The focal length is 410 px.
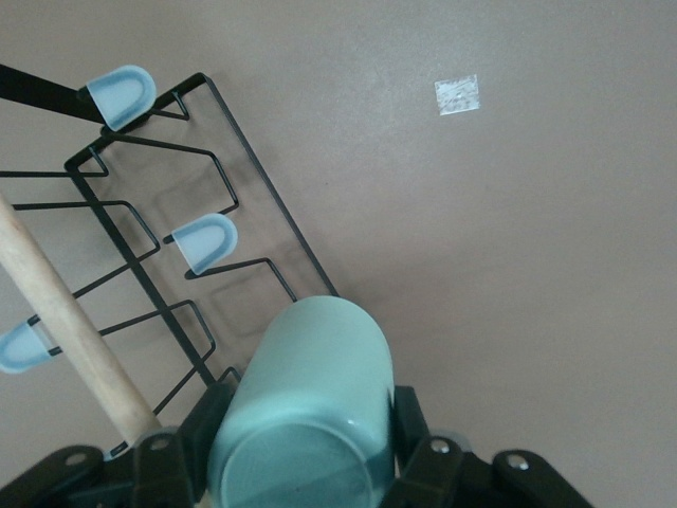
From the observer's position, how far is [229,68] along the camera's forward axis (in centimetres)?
30.0

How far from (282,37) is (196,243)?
0.20 m

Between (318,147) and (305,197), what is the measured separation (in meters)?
0.04

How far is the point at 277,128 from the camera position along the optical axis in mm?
305

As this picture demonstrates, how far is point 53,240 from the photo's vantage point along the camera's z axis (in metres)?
0.33

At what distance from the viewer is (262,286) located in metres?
0.33

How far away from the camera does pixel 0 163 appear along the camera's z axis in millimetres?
323

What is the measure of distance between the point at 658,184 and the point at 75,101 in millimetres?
389

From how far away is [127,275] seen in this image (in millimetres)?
333

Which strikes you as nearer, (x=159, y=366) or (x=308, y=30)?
(x=308, y=30)

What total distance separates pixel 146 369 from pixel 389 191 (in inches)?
9.92

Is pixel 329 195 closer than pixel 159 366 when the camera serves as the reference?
Yes

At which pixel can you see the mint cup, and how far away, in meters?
(306,412), 0.114 meters

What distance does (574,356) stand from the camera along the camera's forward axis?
12.57 inches

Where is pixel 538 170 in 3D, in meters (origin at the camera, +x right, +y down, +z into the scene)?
(0.145, -0.062, 0.299)

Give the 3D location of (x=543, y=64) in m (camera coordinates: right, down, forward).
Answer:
(0.143, -0.135, 0.287)

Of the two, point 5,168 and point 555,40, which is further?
point 5,168

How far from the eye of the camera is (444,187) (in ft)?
1.00
